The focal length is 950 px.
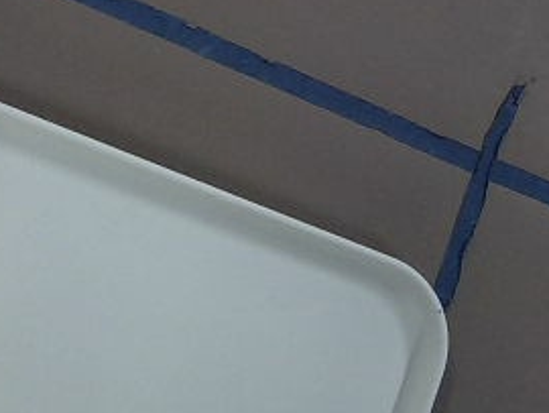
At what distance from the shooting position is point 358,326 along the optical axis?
371 millimetres

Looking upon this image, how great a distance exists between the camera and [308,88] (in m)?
0.373

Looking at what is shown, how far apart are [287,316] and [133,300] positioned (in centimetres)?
5.8

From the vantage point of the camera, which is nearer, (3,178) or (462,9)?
(3,178)

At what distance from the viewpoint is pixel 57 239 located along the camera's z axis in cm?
35.0

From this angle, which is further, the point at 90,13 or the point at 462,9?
the point at 462,9

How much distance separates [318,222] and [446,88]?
0.078m

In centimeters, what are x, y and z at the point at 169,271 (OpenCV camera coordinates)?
(-3.8, 2.4, 35.8)

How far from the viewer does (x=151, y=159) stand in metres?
0.359

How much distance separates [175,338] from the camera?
35.7 centimetres

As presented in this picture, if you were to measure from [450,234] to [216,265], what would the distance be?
3.80 inches

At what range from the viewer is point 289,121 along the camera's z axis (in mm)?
371

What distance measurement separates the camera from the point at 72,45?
35.5cm

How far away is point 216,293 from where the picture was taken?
14.21 inches

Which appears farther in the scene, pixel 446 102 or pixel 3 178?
pixel 446 102

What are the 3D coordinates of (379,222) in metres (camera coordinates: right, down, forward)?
(0.042, 0.007, 0.377)

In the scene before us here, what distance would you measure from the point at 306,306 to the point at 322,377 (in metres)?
0.028

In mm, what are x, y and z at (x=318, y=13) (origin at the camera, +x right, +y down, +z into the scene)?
(17, -77, 375)

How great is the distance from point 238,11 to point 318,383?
147 mm

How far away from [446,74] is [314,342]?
0.400 feet

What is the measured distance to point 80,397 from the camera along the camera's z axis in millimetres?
350
